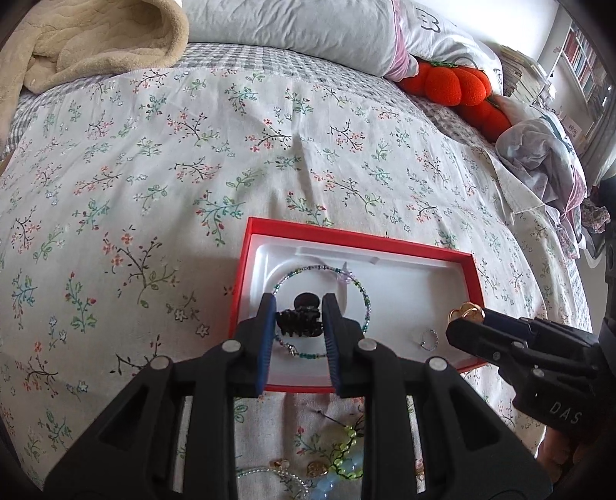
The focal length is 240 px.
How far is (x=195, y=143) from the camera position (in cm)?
25.4

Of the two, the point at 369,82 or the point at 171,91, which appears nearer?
the point at 171,91

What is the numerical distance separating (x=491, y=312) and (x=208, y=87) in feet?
1.31

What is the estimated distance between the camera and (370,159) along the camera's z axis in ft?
1.02

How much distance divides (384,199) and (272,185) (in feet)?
0.41

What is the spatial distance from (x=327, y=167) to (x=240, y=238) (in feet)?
0.47

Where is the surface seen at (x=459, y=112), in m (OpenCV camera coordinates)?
(0.536, -0.430, 0.559)

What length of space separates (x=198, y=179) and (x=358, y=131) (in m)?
0.23

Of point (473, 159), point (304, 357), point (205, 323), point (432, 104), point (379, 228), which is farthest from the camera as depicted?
point (432, 104)

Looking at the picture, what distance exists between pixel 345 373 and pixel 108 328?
158mm

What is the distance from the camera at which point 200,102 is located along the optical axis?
0.862 feet

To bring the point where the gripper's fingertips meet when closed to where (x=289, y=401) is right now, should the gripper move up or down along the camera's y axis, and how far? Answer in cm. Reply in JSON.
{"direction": "down", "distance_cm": 7.3}

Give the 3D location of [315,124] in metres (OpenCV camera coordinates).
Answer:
(0.024, -0.164, 0.300)

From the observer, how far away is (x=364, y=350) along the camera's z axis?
0.07m

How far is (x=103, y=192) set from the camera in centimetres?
17.2

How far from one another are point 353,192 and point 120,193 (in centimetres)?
23.8

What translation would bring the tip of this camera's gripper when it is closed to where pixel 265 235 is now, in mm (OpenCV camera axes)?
(-20, -39, 15)

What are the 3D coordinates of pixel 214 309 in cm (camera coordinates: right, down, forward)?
(-5.8, 4.7, 15.3)

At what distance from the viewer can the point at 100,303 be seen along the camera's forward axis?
127 mm

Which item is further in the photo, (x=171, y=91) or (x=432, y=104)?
(x=432, y=104)

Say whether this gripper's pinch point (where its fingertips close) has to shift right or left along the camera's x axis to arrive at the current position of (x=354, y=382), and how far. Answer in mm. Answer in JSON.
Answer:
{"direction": "right", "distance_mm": 18}

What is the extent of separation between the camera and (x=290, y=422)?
0.12m

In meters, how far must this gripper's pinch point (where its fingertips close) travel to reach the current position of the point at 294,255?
0.03

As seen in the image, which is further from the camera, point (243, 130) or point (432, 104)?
point (432, 104)

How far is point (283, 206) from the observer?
208 mm

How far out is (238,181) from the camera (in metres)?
0.23

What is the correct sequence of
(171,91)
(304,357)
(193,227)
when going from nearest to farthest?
(304,357) → (193,227) → (171,91)
